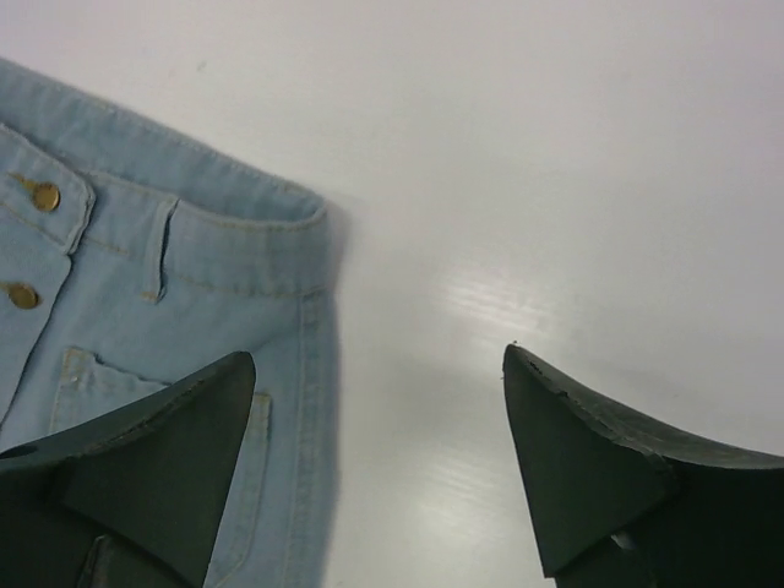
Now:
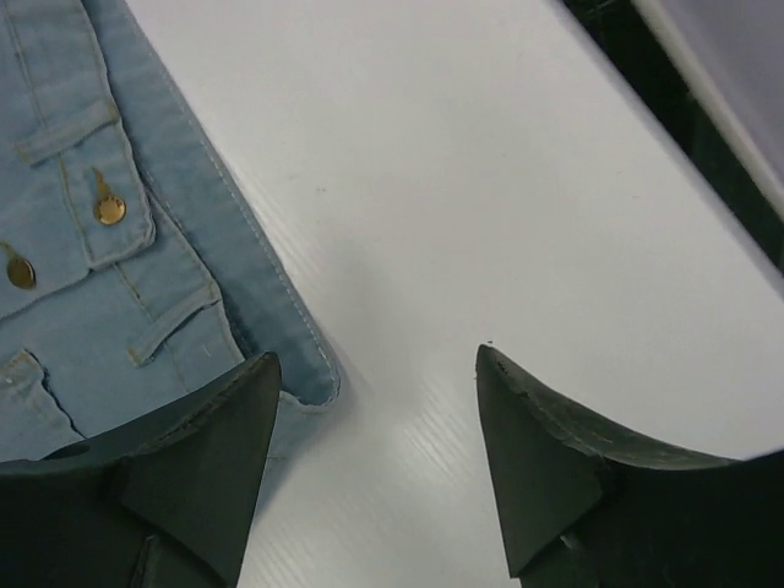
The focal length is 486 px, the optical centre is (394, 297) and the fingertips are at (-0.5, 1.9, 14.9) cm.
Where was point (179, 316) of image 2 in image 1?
[158, 236]
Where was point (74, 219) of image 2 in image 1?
[26, 224]
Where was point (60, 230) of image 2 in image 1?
[26, 242]
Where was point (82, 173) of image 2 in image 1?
[5, 184]
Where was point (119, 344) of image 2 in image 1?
[132, 296]
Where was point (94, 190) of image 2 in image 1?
[23, 190]
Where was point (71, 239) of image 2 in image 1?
[37, 242]
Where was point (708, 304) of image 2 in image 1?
out of view
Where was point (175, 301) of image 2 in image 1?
[148, 229]
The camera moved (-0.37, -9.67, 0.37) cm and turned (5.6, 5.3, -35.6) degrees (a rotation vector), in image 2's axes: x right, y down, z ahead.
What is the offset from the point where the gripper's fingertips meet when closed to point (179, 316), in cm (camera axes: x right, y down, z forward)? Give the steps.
In image 1: (158, 236)
Lens distortion: small
Corrected for the turn = (158, 236) rotated by (-5.6, -5.3, 35.6) degrees = (177, 137)
Parallax in y = 137 - 316 = -179 px
Pixels from centre = 137 - 297 = -160 px
Depth = (focal length · move down - pixels from centre · move ahead) / parallax = (486 · (-9.67) - (-160) · 0.37) / (-179) = (-4699.62 - (-59.2)) / (-179) = -4640.42 / (-179) = 25.9 cm
Right of the camera = (x - centre x) · depth / focal length = (179 - 394) · 25.9 / 486 = -11.5 cm
Down from the camera = (y - centre y) · depth / focal length = (316 - 297) · 25.9 / 486 = 1.0 cm
From the fingertips = (right, down, depth) - fingertips = (-11.5, 1.0, 25.9) - (-0.5, 1.9, 14.9) = (-11.0, -0.9, 11.0) cm
Between the fingers? no
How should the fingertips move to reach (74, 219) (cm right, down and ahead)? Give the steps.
In image 1: (26, 224)
Lens distortion: small
Corrected for the turn = (26, 224) rotated by (-5.6, -5.3, 35.6) degrees = (71, 45)
Parallax in y = 45 - 219 = -174 px
Pixels from centre = 45 - 297 = -252 px
Depth = (focal length · move down - pixels from centre · move ahead) / parallax = (486 · (-9.67) - (-252) · 0.37) / (-174) = (-4699.62 - (-93.24)) / (-174) = -4606.38 / (-174) = 26.5 cm
Right of the camera ≈ -17.7 cm
Down from the camera ≈ -4.3 cm
From the fingertips = (right, down, depth) - fingertips = (-17.7, -4.3, 26.5) - (-0.5, 1.9, 14.9) = (-17.2, -6.2, 11.6) cm
Between the fingers? no
